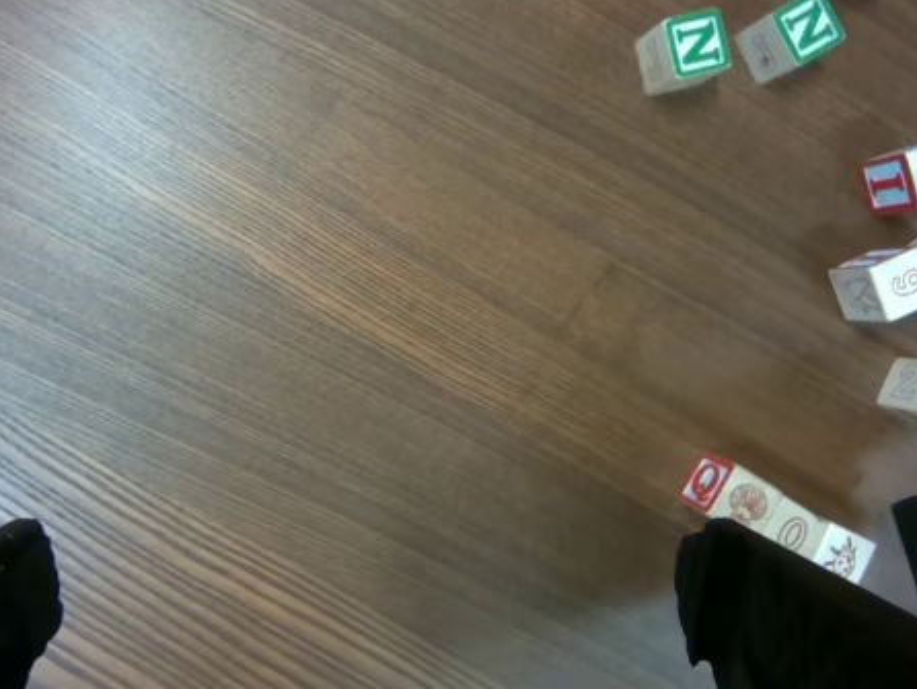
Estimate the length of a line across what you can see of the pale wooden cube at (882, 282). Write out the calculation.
Real span ~ 3.6 cm
Opposite edges: (872, 251), (895, 319)
Span in the image = sqrt((895 - 872)**2 + (319 - 251)**2) = 72 px
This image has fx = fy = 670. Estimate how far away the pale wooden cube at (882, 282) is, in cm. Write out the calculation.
Distance = focal length * real span / span in the image = 670 * 3.6 / 72 = 33.5 cm
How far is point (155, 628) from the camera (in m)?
0.338
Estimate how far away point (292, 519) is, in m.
0.342
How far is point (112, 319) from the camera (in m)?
0.331
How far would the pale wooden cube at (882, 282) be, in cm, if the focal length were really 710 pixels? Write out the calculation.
Distance = focal length * real span / span in the image = 710 * 3.6 / 72 = 35.5 cm
